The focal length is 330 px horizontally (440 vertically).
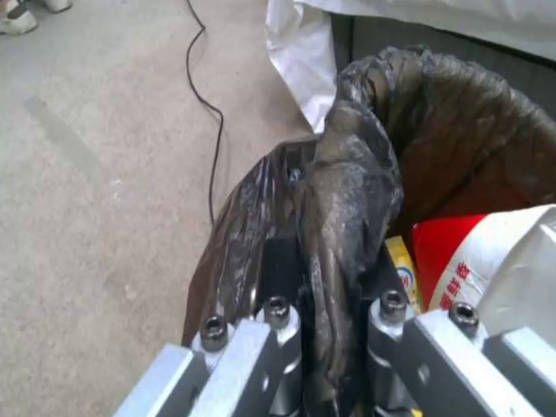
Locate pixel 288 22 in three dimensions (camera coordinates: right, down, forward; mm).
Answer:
(24, -311, 727)

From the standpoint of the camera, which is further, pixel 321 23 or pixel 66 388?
pixel 321 23

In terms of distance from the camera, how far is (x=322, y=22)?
766mm

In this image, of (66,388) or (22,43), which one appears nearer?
(66,388)

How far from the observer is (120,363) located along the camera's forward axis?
55.1cm

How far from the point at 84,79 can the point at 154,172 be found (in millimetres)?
499

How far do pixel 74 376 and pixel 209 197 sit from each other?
363 millimetres

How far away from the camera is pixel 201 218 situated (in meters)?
0.725

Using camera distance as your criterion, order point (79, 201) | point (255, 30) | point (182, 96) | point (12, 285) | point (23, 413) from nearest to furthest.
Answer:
point (23, 413) < point (12, 285) < point (79, 201) < point (182, 96) < point (255, 30)

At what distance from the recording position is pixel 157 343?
1.859 feet

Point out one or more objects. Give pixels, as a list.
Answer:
- dark brown bag [349, 196]

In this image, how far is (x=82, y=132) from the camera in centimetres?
92.8

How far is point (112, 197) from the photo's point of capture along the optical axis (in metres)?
0.776

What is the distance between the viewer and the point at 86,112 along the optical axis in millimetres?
979

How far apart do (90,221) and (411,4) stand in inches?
30.66

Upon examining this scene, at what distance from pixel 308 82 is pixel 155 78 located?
0.550m

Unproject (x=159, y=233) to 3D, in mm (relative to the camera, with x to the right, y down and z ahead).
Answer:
(-254, 41, 706)

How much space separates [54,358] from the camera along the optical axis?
0.562 meters
